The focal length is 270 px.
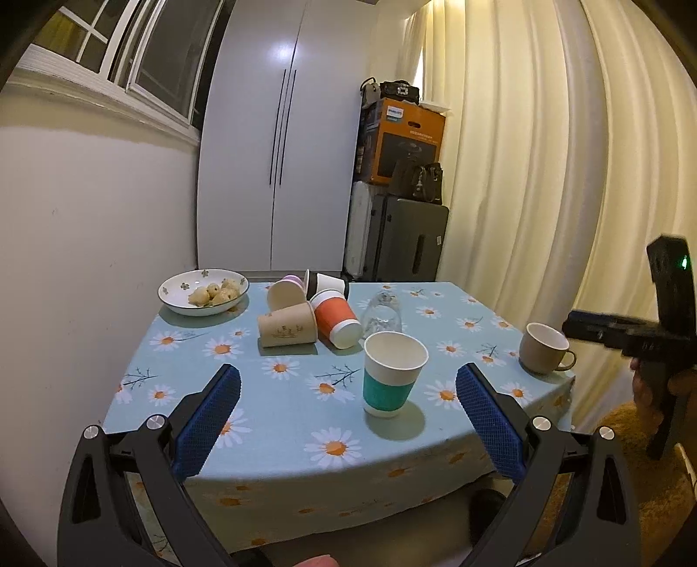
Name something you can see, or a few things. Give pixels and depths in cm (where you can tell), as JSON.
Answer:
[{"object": "teal sleeve", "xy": [386, 393], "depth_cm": 29.1}, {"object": "table", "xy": [270, 449], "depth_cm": 24.7}, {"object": "clear glass", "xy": [382, 314]}, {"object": "beige mug", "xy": [544, 347], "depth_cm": 38.1}]

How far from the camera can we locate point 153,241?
91.3cm

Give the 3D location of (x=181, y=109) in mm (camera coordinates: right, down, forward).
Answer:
(-896, -967, 964)

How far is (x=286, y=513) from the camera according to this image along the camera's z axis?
0.823 ft

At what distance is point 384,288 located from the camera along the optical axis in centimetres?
72.7

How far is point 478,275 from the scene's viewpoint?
4.324 ft

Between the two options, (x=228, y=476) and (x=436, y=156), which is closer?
(x=228, y=476)

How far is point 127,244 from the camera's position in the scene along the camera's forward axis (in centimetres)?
67.3

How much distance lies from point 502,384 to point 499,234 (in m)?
1.013

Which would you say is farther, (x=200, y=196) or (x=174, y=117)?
(x=200, y=196)

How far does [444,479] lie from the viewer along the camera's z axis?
344mm

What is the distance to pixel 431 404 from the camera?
0.340m

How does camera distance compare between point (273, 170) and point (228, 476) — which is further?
point (273, 170)

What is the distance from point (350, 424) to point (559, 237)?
3.290ft

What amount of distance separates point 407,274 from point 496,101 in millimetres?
1122

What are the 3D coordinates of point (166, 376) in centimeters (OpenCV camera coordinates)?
(-26.4, 12.1, 30.7)

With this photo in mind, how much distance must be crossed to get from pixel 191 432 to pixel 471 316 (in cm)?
65.4

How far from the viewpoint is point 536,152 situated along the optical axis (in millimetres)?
840
